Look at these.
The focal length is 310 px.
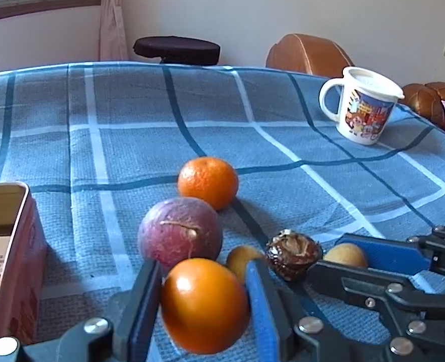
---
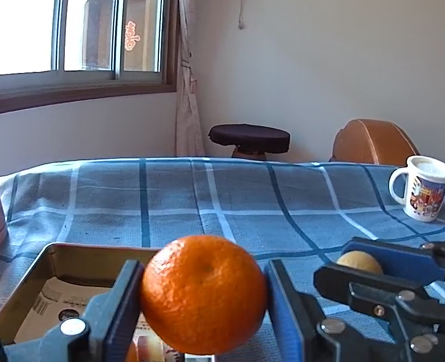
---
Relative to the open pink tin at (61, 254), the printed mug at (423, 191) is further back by 20.4 centimeters.
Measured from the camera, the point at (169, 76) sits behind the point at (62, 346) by 227.3 centimeters.
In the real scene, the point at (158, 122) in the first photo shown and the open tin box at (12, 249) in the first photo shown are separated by 25.7 centimeters, point to point.
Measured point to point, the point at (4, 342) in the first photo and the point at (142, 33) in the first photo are 262.4 centimeters apart.
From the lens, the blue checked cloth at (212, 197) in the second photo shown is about 45.6 centimeters away.
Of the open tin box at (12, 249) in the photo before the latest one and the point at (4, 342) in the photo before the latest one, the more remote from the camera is the open tin box at (12, 249) in the photo before the latest one.
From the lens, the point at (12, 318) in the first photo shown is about 10.4 centimeters away.
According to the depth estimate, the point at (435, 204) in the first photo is 32.6 centimeters from the camera.
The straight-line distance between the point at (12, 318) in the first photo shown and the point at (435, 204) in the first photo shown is 43.1 centimeters.
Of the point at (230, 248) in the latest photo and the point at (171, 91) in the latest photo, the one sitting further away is the point at (171, 91) in the latest photo.
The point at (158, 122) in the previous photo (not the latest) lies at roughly 35.6 centimeters from the camera.
